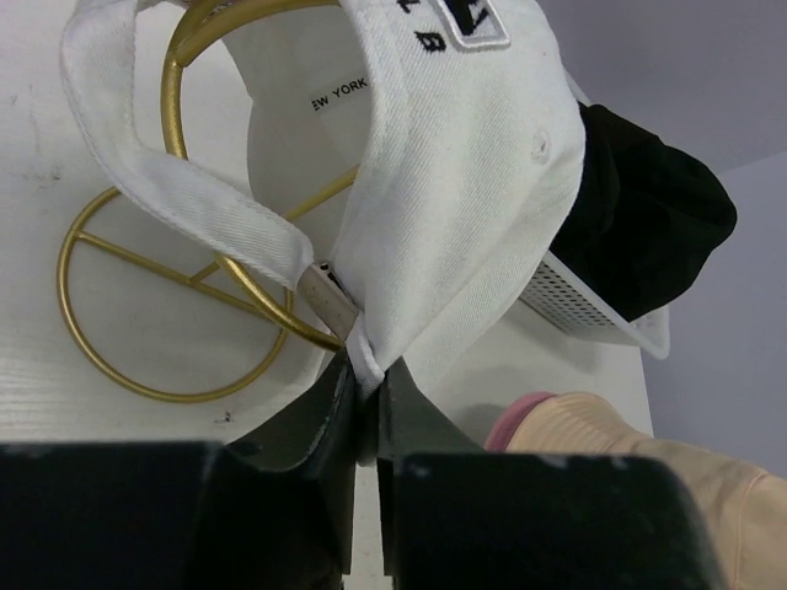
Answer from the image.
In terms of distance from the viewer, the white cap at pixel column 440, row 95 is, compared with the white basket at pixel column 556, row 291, closer.
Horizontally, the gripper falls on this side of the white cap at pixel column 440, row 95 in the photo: left
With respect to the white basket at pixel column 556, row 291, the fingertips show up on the left side of the frame.
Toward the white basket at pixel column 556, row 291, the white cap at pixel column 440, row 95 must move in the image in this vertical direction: down.
